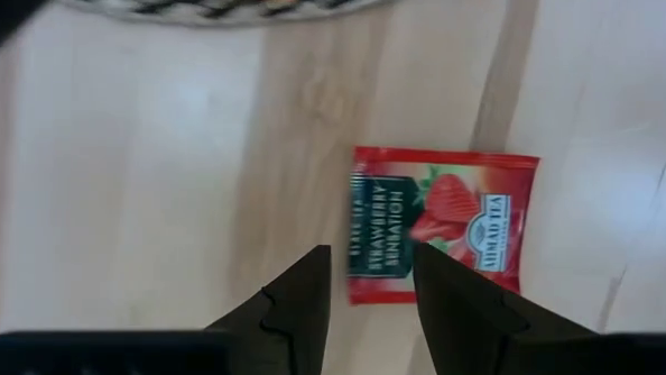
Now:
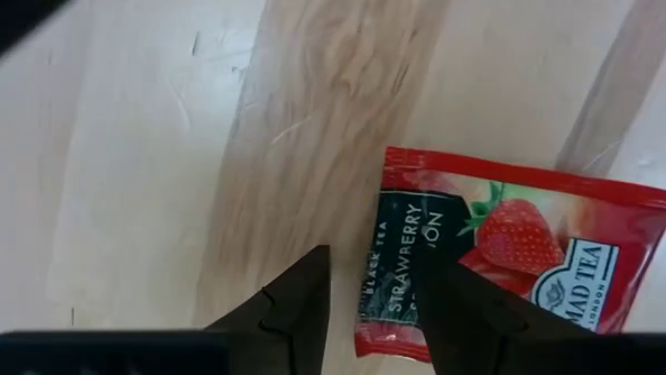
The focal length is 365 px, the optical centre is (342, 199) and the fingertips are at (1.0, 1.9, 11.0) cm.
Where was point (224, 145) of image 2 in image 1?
[238, 167]
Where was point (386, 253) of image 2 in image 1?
[364, 225]
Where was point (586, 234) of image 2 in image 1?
[491, 190]
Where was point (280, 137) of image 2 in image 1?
[278, 157]
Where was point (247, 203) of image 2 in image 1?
[259, 208]
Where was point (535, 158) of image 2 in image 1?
[455, 143]
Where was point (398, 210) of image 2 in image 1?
[368, 192]
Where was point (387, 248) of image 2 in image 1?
[365, 222]
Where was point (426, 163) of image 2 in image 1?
[383, 157]
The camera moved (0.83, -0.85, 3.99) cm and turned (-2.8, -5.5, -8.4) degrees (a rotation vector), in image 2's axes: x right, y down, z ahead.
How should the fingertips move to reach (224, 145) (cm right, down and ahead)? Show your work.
Same point in image 1: (238, 167)
Lens distortion: small
Corrected for the turn = (238, 167) rotated by (2.8, 5.5, 8.4) degrees = (281, 138)
Parallax in x = 281 − 224 = 57 px
Pixels from centre = 281 − 342 = -61 px
Depth = (focal length × move right − pixels from centre × move ahead) ÷ parallax = (365 × 0.83 − (-61) × 3.99) ÷ 57 = (302.95 − (-243.39)) ÷ 57 = 546.34 ÷ 57 = 9.6 cm
Right of the camera = (x − centre x) × depth ÷ focal length = (224 − 342) × 9.6 ÷ 365 = -3.1 cm
Down from the camera = (y − centre y) × depth ÷ focal length = (145 − 199) × 9.6 ÷ 365 = -1.4 cm
From the fingertips = (right, down, depth) − fingertips = (-3.1, -1.4, 9.6) − (1.0, 1.9, 11.0) = (-4.1, -3.3, -1.4) cm
Between the fingers? no
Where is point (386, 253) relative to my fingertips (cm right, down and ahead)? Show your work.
Same point in image 1: (364, 225)
Lens distortion: small
Corrected for the turn = (364, 225) rotated by (2.8, 5.5, 8.4) degrees = (396, 213)
Parallax in y = 213 − 253 = -40 px
Pixels from centre = 213 − 199 = 14 px
Depth = (focal length × move down − pixels from centre × move ahead) ÷ parallax = (365 × (-0.85) − 14 × 3.99) ÷ (-40) = (-310.25 − 55.86) ÷ (-40) = -366.11 ÷ (-40) = 9.2 cm
Right of the camera = (x − centre x) × depth ÷ focal length = (386 − 342) × 9.2 ÷ 365 = 1.1 cm
Down from the camera = (y − centre y) × depth ÷ focal length = (253 − 199) × 9.2 ÷ 365 = 1.4 cm
From the fingertips = (right, down, depth) − fingertips = (1.1, 1.4, 9.2) − (1.0, 1.9, 11.0) = (0.1, -0.5, -1.8) cm
Between the fingers? maybe
